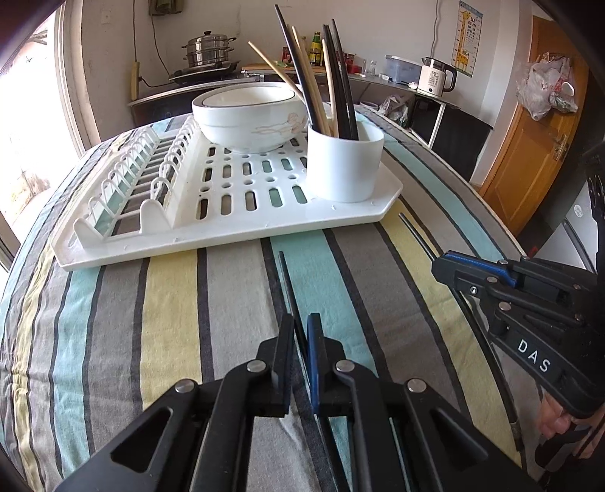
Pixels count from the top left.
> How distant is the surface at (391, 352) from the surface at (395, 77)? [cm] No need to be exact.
152 centimeters
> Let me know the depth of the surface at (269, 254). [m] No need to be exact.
0.17 meters
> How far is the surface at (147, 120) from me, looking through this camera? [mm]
971 millimeters
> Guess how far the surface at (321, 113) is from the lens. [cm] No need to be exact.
18 centimeters
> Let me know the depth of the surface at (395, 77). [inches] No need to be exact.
39 inches
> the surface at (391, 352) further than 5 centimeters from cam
yes
